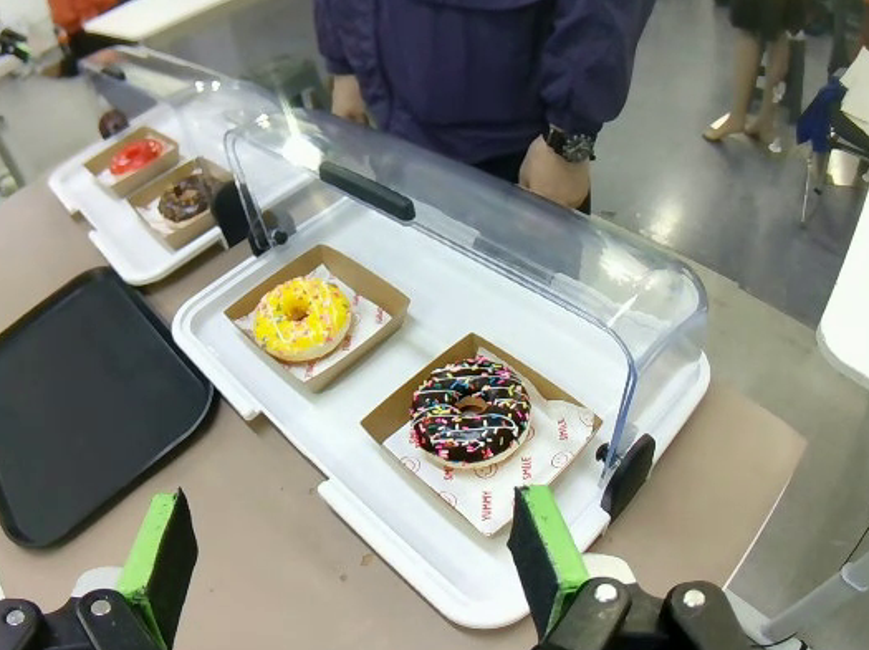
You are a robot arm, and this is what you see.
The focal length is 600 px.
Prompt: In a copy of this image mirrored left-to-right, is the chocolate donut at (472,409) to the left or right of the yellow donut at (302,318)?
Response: left

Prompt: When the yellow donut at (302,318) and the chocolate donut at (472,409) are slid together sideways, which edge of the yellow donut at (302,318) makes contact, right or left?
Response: right

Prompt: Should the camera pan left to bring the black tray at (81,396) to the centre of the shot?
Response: yes

